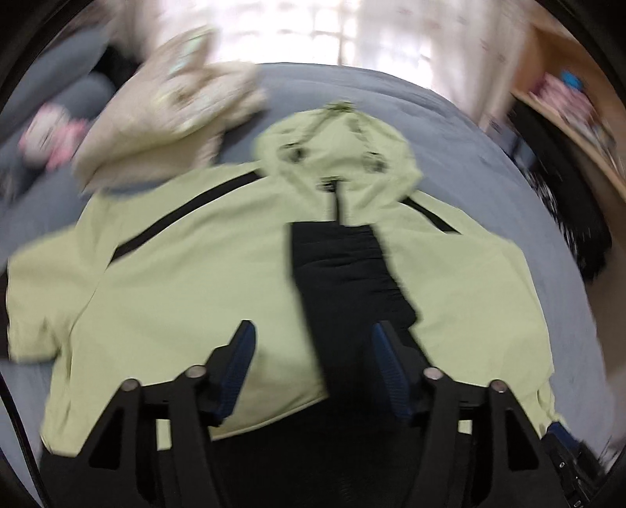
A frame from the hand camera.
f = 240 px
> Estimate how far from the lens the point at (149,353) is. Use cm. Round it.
It's 15 cm away.
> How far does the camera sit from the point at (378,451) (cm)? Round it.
It's roughly 13 cm from the lens.
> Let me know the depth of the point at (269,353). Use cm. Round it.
Maybe 17 cm.
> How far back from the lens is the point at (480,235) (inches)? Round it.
The camera is 11 in from the point at (480,235).
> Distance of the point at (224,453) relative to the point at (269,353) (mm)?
Approximately 85 mm.
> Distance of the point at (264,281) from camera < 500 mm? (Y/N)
Y
